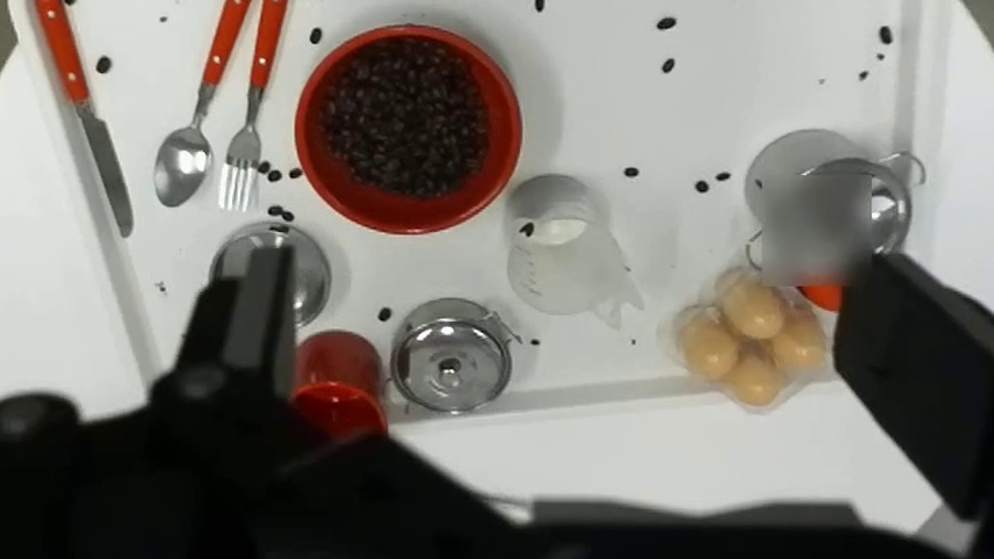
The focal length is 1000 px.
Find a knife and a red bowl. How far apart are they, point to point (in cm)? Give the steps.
Knife: pixel (52, 11), depth: about 74.1 cm
Red bowl: pixel (395, 215), depth: about 76.0 cm
Offset across the image: about 29.8 cm
Depth offset = 76.0 - 74.1 = 1.9 cm
Straight-line distance = sqrt(offset across the image^2 + depth offset^2) = sqrt(29.8^2 + 1.9^2) = 29.9 cm
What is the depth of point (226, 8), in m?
0.741
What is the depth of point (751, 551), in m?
0.094
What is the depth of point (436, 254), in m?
0.820
